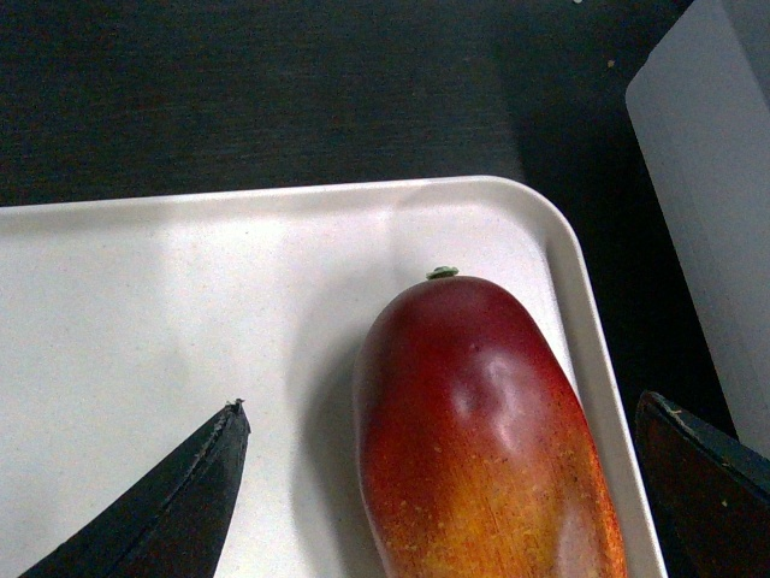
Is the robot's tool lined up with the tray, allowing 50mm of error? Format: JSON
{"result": false}

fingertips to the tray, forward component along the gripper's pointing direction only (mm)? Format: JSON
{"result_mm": 64}

